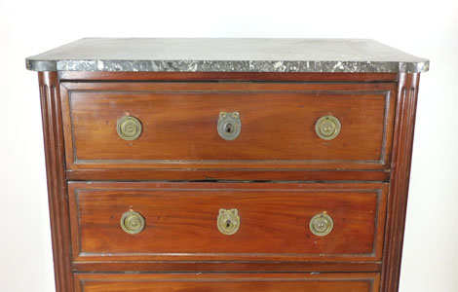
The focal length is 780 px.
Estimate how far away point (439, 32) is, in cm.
225.4
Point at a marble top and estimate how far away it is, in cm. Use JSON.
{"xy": [224, 55], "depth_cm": 166.7}
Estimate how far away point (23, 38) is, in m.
2.24
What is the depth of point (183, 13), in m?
2.23
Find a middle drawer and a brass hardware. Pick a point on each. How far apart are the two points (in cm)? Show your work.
Middle drawer: pixel (227, 220), depth ≈ 169.6 cm
Brass hardware: pixel (229, 126), depth ≈ 164.0 cm
Difference across the image ≈ 20.4 cm
Depth difference = 169.6 - 164.0 = 5.6 cm
Distance = sqrt(difference across the image^2 + depth difference^2) = sqrt(20.4^2 + 5.6^2) = 21.2 cm
